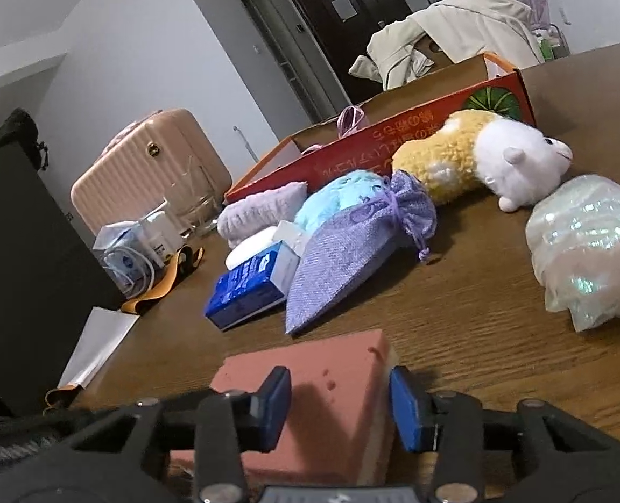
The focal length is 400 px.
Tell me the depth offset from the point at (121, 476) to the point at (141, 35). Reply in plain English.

Around 2.60 m deeper.

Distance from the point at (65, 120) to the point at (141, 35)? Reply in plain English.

They're about 1.25 m apart.

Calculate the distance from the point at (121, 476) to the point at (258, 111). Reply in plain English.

Looks like 3.01 m.

